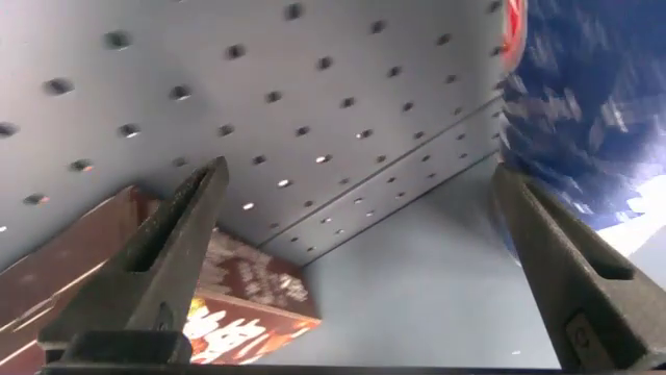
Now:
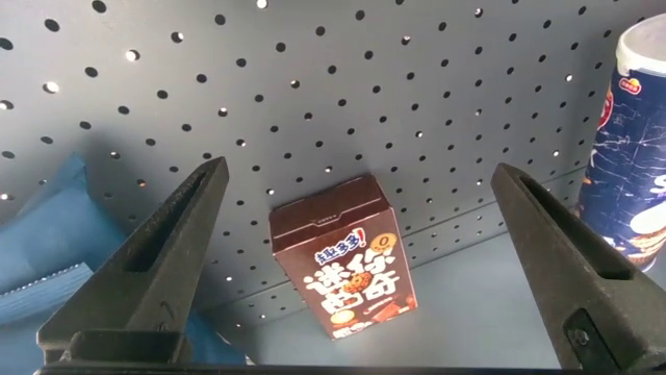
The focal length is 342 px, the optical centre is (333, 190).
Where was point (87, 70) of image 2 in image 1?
out of view
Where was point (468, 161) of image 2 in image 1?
[327, 110]
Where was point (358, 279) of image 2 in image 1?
hidden
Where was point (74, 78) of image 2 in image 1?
out of view
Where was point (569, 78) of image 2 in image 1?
out of view
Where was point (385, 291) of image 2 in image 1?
[248, 335]
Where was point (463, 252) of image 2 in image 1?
[384, 224]
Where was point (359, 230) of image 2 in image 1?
hidden
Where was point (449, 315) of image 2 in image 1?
[368, 322]
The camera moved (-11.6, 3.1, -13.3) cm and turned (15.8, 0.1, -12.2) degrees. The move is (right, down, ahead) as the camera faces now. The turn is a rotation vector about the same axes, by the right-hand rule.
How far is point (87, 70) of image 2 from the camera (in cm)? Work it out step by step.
Same point in image 1: out of view, so can't triangulate
Depth ≈ 18.6 cm
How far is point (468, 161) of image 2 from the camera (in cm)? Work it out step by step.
Same point in image 1: (327, 110)
Lens distortion: small
With the camera's turn undone = (327, 110) rotated by (-15.8, -0.1, 12.2) degrees = (333, 205)
Disparity in x = 333 - 468 = -135 px
Pixels from centre = 333 - 333 = 0 px
Depth = (focal length · move right - pixels from centre · move ahead) / disparity = (342 · (-11.6) - 0 · (-13.3)) / (-135) = (-3967.2 - 0) / (-135) = -3967.2 / (-135) = 29.4 cm
